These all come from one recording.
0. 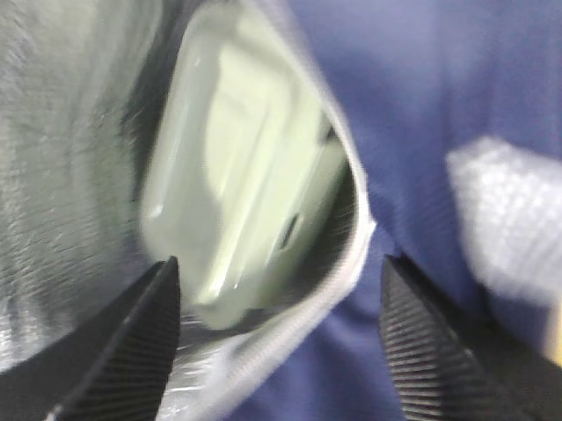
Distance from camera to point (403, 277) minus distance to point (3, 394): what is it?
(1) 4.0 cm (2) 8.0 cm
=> (1)
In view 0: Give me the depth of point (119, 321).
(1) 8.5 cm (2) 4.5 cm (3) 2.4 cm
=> (1)
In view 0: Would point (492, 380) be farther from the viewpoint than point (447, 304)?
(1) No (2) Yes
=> (1)
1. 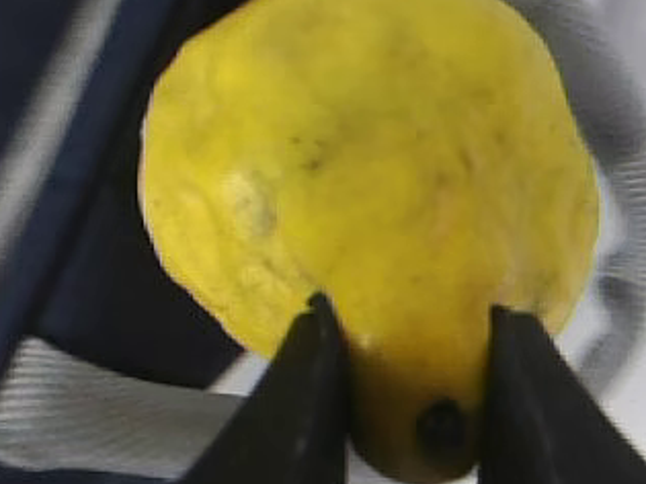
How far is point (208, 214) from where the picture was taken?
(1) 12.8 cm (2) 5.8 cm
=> (1)
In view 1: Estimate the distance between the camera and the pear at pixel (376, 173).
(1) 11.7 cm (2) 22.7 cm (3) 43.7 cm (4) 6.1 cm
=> (1)
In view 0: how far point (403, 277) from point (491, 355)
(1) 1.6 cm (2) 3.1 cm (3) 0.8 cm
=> (2)
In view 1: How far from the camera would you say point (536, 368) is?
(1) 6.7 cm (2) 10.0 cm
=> (2)
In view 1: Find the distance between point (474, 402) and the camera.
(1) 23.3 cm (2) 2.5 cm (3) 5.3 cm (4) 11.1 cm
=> (4)
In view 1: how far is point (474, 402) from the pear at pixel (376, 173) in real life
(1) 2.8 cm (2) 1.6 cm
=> (1)
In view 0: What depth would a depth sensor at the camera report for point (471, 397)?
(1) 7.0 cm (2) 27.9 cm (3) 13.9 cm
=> (1)
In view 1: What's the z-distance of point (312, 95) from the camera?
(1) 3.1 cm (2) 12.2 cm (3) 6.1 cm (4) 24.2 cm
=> (2)
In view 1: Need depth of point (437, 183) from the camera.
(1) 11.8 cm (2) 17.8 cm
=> (1)
